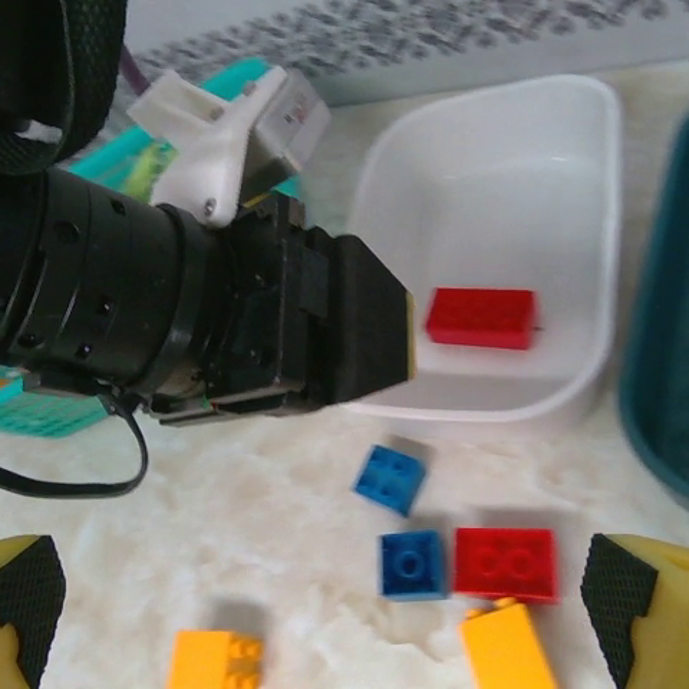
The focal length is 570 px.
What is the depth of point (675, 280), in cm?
30.5
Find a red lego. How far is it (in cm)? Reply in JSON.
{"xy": [501, 563], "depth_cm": 27.4}
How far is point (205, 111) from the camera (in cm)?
21.5
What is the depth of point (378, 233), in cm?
40.9
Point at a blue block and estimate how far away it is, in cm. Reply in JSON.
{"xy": [412, 556], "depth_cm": 29.7}
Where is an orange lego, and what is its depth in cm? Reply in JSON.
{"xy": [211, 659], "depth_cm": 30.6}
